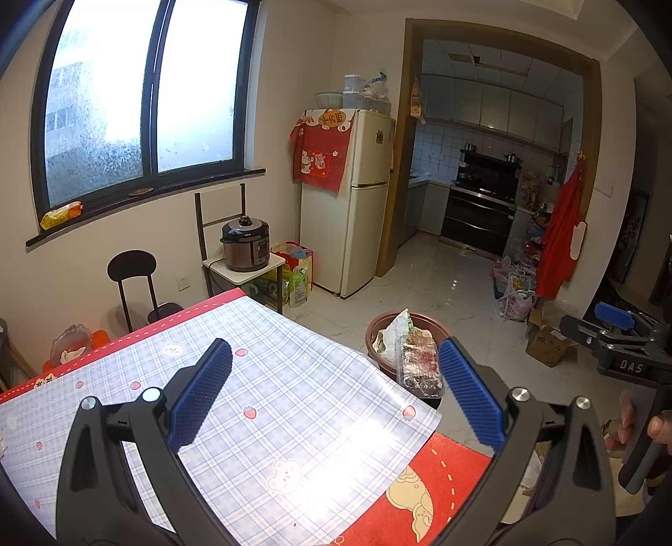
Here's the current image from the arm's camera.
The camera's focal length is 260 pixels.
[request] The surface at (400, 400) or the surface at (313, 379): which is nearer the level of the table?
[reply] surface at (313, 379)
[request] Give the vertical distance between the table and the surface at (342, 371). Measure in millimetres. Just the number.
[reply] 19
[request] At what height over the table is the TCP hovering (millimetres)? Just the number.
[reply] 348
